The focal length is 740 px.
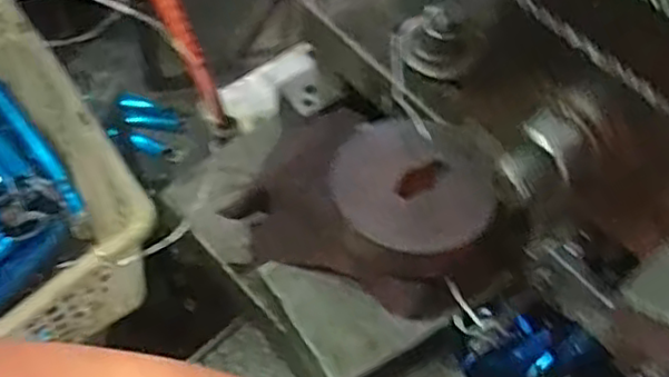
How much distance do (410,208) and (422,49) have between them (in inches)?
5.35

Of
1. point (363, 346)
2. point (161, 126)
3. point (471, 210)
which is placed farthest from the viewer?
point (161, 126)

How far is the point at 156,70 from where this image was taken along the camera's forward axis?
151.1 cm

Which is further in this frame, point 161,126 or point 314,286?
point 161,126

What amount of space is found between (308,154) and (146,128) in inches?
40.57

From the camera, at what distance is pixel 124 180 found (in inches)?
21.10

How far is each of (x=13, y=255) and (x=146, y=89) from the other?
95.5 centimetres

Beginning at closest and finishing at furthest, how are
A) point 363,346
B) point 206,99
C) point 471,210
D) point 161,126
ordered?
point 471,210 < point 363,346 < point 206,99 < point 161,126

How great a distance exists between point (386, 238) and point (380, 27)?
0.569 feet

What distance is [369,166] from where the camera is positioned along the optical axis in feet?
1.565

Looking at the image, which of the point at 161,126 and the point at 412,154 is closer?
the point at 412,154

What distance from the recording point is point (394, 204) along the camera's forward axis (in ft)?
1.510

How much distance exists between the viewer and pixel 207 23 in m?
1.552

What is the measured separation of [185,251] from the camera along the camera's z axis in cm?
137.7

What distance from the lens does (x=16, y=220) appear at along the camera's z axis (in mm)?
637

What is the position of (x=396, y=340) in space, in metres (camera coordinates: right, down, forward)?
(0.042, 0.104, 0.509)

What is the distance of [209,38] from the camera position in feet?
5.105

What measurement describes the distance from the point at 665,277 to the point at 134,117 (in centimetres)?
130.5

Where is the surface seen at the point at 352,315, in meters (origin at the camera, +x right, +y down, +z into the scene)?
(0.012, 0.087, 0.512)

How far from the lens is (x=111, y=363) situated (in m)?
0.315

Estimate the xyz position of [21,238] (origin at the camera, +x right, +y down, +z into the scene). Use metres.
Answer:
(-0.275, 0.044, 0.635)

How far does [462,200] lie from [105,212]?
0.337m

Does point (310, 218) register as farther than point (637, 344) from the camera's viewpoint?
Yes
